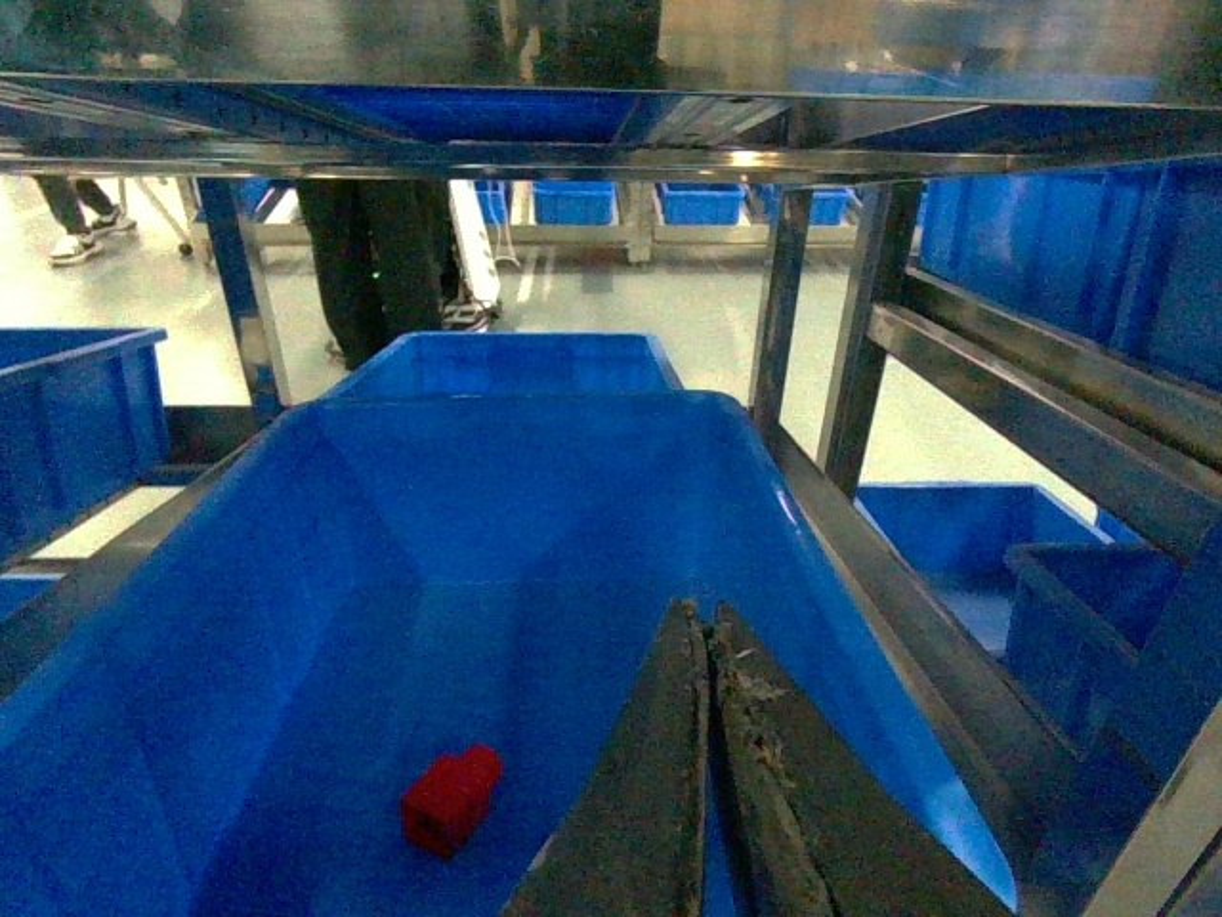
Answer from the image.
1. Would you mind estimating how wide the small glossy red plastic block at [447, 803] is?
1.5 inches.
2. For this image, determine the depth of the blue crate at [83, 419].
33.2 inches.
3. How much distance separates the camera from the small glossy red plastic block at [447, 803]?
15.6 inches.
